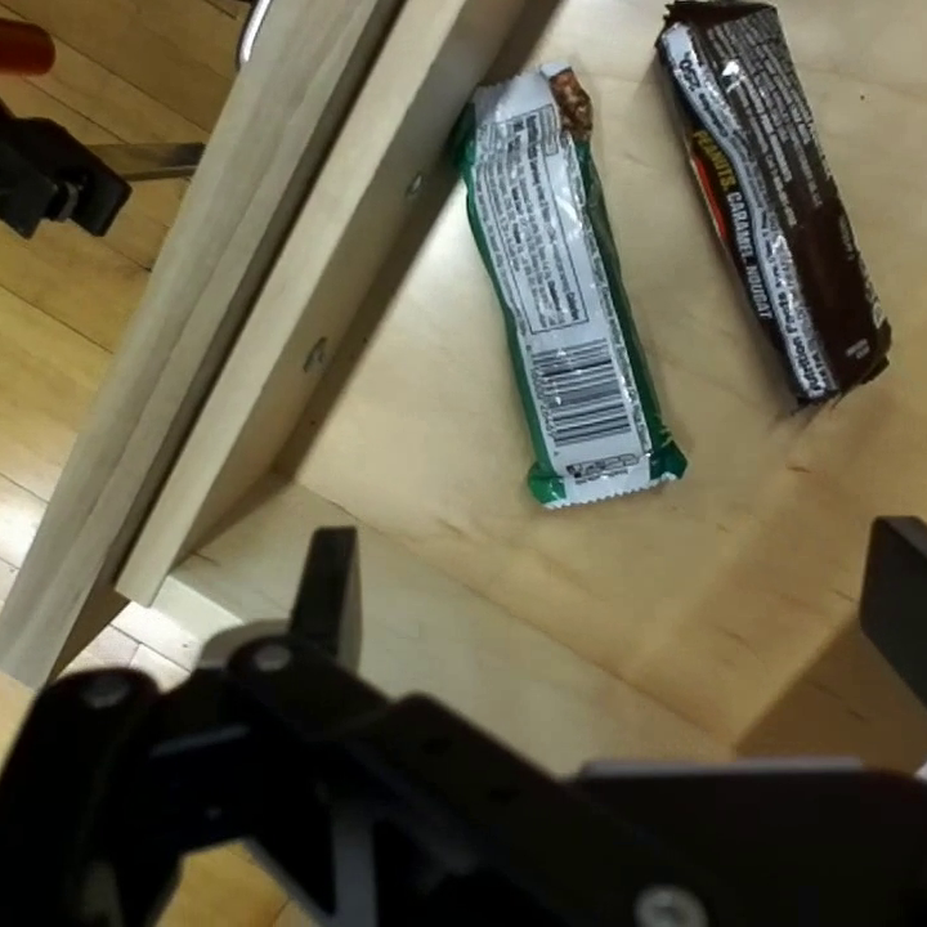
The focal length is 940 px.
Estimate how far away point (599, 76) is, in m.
0.290
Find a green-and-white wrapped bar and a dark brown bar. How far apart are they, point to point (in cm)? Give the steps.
Green-and-white wrapped bar: pixel (569, 296), depth ≈ 28.6 cm
Dark brown bar: pixel (775, 193), depth ≈ 26.3 cm
Gap across the image ≈ 5.9 cm
Depth gap = 28.6 - 26.3 = 2.3 cm
Straight-line distance = √(gap across the image² + depth gap²) = √(5.9² + 2.3²) = 6.3 cm
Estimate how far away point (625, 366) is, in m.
0.291
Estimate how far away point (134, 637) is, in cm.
124.1
